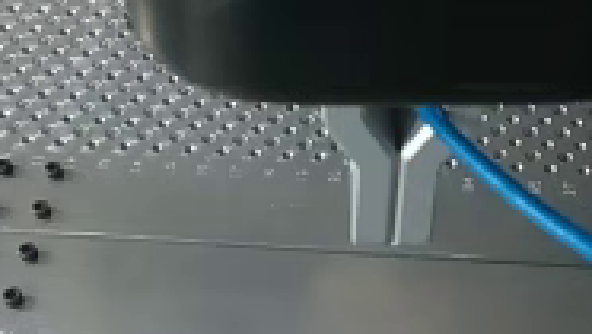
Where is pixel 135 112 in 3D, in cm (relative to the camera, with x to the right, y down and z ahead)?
(-10.1, -3.4, 61.3)

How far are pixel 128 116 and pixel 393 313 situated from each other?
0.215m

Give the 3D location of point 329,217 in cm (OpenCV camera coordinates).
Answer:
(1.9, 3.0, 55.7)

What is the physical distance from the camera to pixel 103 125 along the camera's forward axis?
0.606m

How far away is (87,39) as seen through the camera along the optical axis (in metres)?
0.658

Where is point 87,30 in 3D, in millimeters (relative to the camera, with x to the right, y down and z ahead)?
(-142, -93, 664)

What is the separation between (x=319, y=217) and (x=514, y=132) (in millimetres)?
140

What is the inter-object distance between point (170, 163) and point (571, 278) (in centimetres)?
24.3

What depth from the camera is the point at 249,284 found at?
0.527m

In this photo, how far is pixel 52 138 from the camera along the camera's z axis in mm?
598

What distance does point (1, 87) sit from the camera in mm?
627

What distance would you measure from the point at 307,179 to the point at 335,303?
3.51 inches

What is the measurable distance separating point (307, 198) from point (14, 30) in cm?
24.7

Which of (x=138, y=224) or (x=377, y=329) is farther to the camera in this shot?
(x=138, y=224)

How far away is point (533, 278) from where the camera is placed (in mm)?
529

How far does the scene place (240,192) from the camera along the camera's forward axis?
57.0cm

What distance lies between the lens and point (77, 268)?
535 millimetres

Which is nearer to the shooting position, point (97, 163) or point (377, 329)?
point (377, 329)

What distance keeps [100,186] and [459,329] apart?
22.5 cm

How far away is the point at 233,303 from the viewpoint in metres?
0.520
